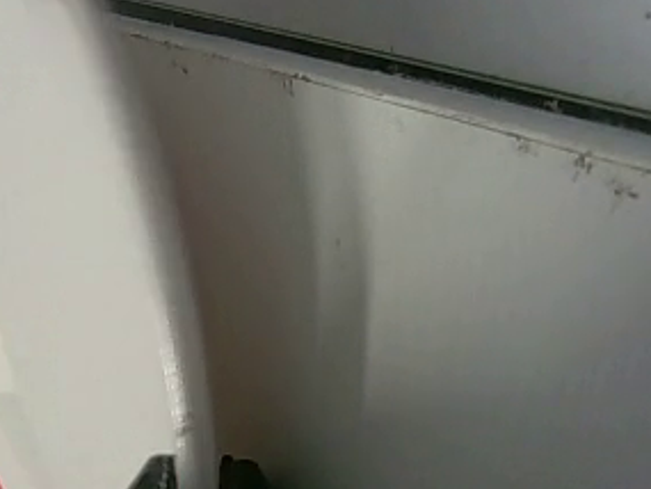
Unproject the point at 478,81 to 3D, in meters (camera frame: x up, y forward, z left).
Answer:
(0.019, 0.114, -0.018)

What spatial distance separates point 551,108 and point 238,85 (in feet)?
0.18

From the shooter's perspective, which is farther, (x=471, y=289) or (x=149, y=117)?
(x=149, y=117)

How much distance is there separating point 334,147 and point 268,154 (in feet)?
0.05

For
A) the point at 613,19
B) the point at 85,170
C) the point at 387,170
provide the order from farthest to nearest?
the point at 85,170 → the point at 387,170 → the point at 613,19

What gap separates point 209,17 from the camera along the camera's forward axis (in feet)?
0.53

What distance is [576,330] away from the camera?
9.7cm

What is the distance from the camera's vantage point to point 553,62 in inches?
4.15

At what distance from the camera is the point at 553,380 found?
0.10 meters

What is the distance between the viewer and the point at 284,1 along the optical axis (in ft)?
0.47

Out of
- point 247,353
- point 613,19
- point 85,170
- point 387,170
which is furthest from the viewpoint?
point 85,170

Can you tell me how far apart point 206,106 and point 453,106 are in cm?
5.4

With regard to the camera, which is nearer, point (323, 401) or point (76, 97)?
point (323, 401)

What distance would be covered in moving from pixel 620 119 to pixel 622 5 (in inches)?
0.45

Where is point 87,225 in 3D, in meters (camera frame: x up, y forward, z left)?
(0.004, 0.173, 0.046)

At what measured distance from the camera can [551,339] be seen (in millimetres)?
100

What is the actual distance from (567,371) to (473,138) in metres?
0.03

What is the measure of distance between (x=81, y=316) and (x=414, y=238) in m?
0.09

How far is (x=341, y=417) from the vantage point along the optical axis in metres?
0.13

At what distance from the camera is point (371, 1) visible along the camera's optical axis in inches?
5.04

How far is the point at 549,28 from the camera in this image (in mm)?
106

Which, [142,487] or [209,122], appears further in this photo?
[209,122]

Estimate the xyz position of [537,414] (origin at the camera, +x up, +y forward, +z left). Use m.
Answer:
(-0.019, 0.102, -0.023)
